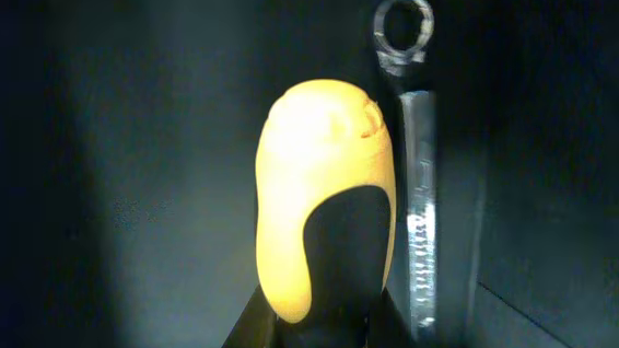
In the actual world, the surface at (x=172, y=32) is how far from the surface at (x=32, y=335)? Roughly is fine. Roughly 0.10m.
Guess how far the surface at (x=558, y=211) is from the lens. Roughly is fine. Looks like 0.10m.
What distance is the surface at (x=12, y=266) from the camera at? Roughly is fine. Around 0.11m.
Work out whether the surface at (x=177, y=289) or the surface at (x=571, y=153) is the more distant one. That would be the surface at (x=177, y=289).
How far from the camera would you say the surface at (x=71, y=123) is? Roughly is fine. I'd estimate 0.10m.
